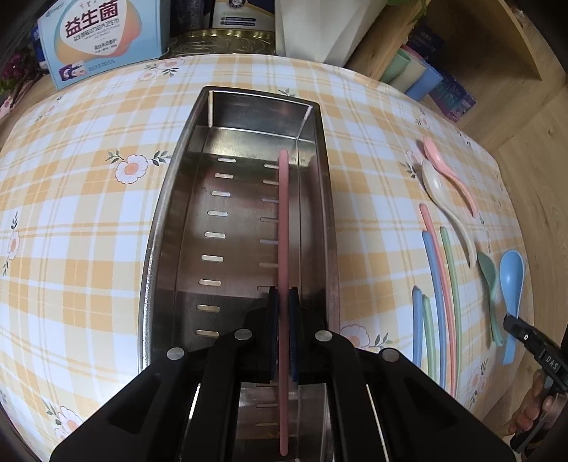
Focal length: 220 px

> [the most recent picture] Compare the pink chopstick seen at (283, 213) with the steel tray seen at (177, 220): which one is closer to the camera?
The steel tray
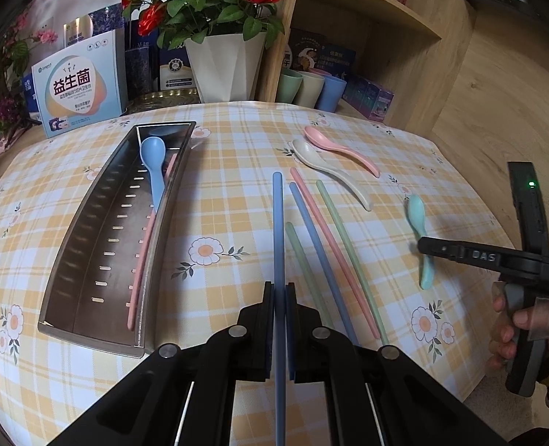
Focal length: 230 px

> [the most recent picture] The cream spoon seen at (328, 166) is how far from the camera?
About 11.8 inches
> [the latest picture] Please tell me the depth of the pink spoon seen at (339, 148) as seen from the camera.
About 13.5 inches
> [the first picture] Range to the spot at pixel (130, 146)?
About 5.8 inches
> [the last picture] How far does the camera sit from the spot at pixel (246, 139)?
About 13.2 inches
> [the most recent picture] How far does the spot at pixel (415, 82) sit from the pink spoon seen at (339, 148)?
About 16.9 inches
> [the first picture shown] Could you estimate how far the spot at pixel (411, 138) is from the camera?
About 9.9 inches
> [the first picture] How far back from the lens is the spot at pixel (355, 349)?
About 2.7 inches
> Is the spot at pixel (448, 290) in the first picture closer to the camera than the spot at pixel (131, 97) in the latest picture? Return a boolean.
True
